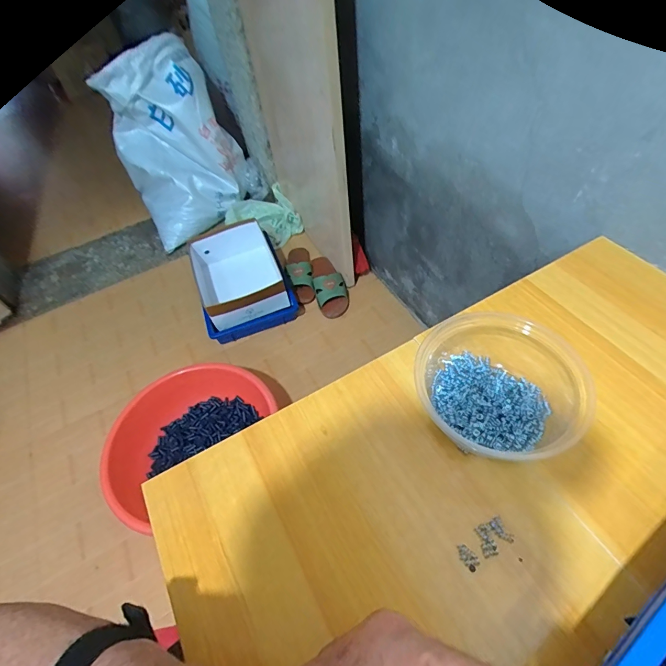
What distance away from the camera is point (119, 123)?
1136 mm

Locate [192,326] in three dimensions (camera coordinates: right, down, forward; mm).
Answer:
(-388, -18, 1077)

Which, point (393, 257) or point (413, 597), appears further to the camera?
point (393, 257)

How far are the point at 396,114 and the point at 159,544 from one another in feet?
2.527

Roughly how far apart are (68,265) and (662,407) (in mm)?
1471

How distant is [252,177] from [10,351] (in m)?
0.857

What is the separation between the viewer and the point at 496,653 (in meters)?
0.256

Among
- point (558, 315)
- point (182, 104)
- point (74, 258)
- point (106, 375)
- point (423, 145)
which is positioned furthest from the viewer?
point (74, 258)

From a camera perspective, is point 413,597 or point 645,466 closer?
point 413,597

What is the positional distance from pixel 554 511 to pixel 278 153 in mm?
1215

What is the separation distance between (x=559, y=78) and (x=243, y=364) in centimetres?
83.9

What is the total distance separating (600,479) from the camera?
1.050 feet

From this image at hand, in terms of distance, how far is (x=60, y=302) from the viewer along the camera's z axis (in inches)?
48.66

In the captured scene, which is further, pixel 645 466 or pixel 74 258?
pixel 74 258

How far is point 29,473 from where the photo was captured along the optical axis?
85.5cm

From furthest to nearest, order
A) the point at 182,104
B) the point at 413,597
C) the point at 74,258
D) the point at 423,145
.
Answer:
the point at 74,258 → the point at 182,104 → the point at 423,145 → the point at 413,597

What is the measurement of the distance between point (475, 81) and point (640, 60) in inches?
8.48

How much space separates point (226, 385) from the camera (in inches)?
35.86

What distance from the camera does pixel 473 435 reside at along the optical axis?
332mm

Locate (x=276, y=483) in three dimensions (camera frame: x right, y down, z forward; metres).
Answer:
(-0.049, 0.130, 0.336)

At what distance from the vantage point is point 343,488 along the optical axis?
332mm

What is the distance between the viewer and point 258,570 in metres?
0.297

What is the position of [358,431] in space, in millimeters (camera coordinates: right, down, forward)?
(24, 92, 361)
